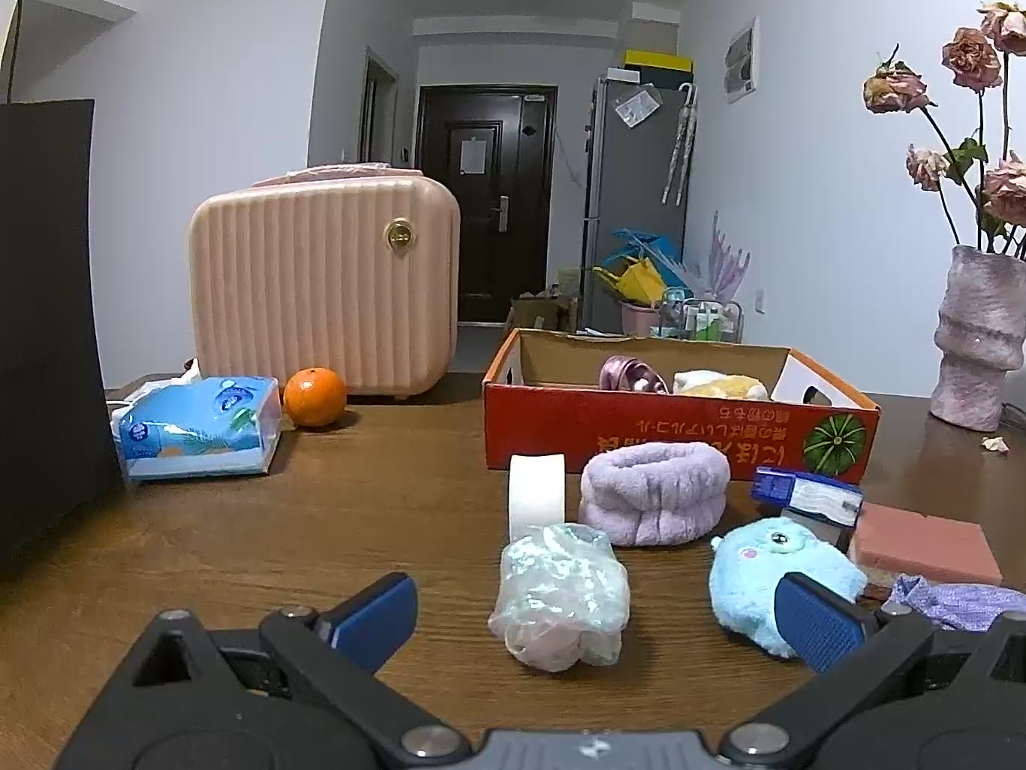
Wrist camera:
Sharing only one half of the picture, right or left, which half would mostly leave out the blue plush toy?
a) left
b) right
a) left
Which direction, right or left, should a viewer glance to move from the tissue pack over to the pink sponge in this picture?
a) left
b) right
b) right
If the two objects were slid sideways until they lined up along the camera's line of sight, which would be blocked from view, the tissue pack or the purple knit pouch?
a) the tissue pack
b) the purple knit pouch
a) the tissue pack
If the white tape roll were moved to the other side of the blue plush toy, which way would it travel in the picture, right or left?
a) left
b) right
b) right
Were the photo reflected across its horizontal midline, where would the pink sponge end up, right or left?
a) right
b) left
a) right
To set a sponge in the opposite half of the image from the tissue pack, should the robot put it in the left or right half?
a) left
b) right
b) right
